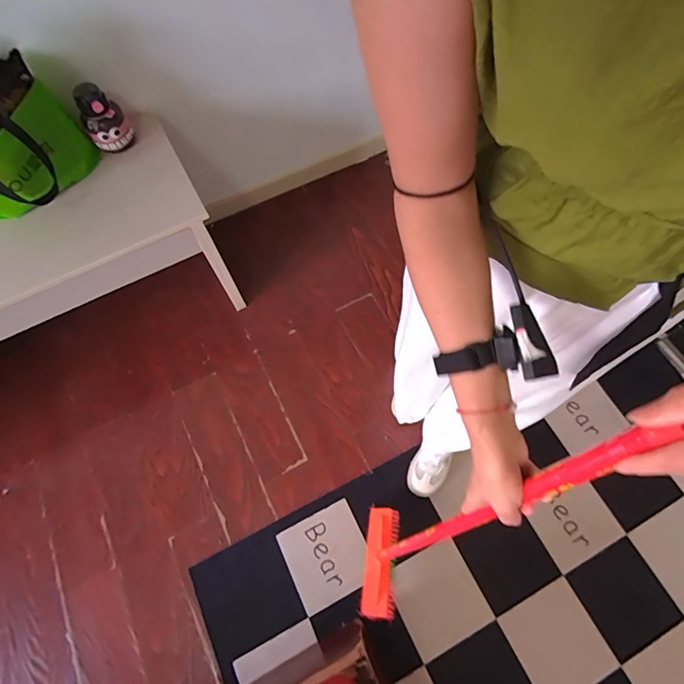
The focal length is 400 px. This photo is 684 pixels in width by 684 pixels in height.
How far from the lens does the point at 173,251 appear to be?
3.439 ft

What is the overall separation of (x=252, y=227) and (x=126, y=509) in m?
1.047

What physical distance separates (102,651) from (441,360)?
4.180 ft

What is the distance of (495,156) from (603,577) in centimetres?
122.9

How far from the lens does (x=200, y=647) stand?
3.451 ft

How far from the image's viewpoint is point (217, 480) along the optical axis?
1214mm

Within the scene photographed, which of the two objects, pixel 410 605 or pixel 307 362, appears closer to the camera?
pixel 410 605

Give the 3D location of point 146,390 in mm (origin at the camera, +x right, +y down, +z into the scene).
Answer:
(-691, 171, 1417)

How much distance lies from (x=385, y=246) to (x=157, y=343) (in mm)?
854

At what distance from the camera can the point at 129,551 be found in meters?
1.115

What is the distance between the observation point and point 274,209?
1.590m

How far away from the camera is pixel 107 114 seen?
3.218 feet

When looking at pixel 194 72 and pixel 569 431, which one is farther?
pixel 569 431

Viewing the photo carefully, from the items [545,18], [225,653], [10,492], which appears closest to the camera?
[545,18]

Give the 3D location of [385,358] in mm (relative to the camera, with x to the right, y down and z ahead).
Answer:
(144, 56, 1328)

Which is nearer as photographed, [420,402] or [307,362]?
[420,402]

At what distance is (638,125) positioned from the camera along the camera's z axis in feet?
0.615

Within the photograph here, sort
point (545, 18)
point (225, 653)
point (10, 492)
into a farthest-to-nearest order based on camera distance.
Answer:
point (10, 492) > point (225, 653) > point (545, 18)

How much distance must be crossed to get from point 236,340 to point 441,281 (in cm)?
113.8

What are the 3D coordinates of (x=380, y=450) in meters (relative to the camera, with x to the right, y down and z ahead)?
(0.118, 0.332, 1.225)

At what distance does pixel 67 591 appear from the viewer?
1106mm

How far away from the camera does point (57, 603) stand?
1.095m

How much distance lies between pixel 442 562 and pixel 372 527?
240 mm
